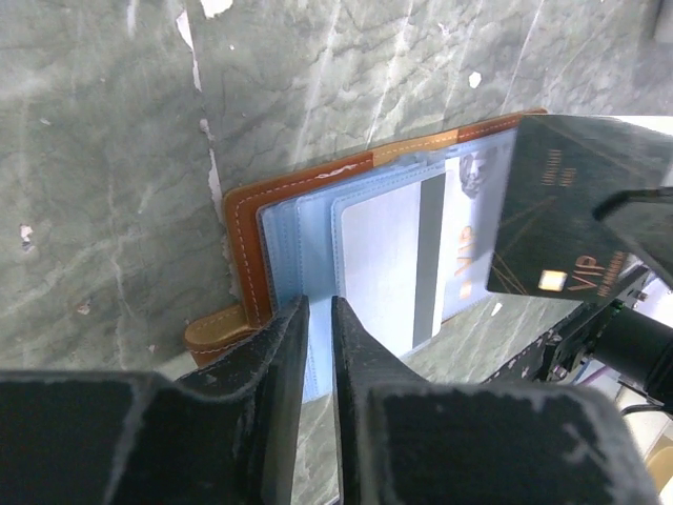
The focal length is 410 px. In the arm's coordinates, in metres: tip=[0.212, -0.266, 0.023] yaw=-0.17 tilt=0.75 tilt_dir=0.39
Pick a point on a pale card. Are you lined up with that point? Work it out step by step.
Pale card: at (385, 269)
Where the gripper would land if lowered straight down: (326, 297)
Gap right in the picture: about 0.026 m
Gap up in the picture: about 0.004 m
Picture right, in the arm's axes = (cos(yaw), sin(yaw)) = (cos(-0.17), sin(-0.17)) = (0.986, -0.169)
Picture up, in the arm's axes = (-sin(yaw), cos(yaw)) = (0.169, 0.986)
Move = gap right * picture right + gap up * picture up = 0.026 * (0.986, -0.169) + 0.004 * (0.169, 0.986) = (0.026, 0.000) m
New position = tip + move = (0.212, -0.266) + (0.026, 0.000) = (0.238, -0.266) m
Length of the move = sqrt(0.026^2 + 0.000^2) = 0.026 m
Lined up (within 0.02 m)? 0.026 >= 0.02, so no
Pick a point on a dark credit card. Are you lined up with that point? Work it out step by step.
Dark credit card: at (573, 206)
Where the gripper would land if lowered straight down: (326, 297)
Gap right in the picture: about 0.089 m
Gap up in the picture: about 0.026 m
Picture right, in the arm's axes = (cos(yaw), sin(yaw)) = (cos(-0.17), sin(-0.17)) = (0.986, -0.169)
Picture up, in the arm's axes = (-sin(yaw), cos(yaw)) = (0.169, 0.986)
Move = gap right * picture right + gap up * picture up = 0.089 * (0.986, -0.169) + 0.026 * (0.169, 0.986) = (0.092, 0.011) m
New position = tip + move = (0.212, -0.266) + (0.092, 0.011) = (0.304, -0.255) m
Length of the move = sqrt(0.092^2 + 0.011^2) = 0.093 m
Lined up (within 0.02 m)? 0.093 >= 0.02, so no
